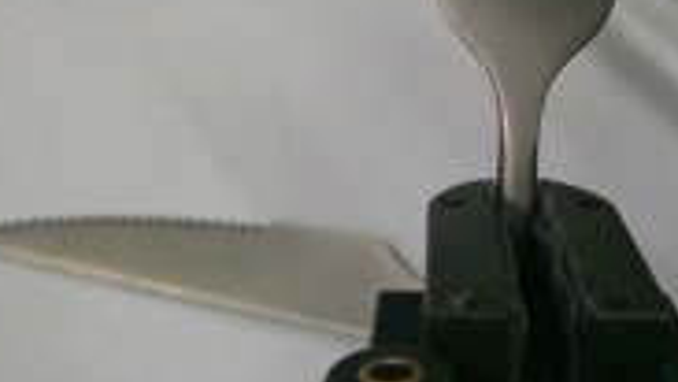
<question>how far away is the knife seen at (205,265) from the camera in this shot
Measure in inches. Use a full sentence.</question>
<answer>The knife seen at (205,265) is at a depth of 7.0 in.</answer>
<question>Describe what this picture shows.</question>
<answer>A dark gripper holds a shiny metal utensil upright by its narrow part, while a serrated knife blade lies behind it on a pale surface.</answer>
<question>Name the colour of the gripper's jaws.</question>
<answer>The gripper's jaws are black.</answer>
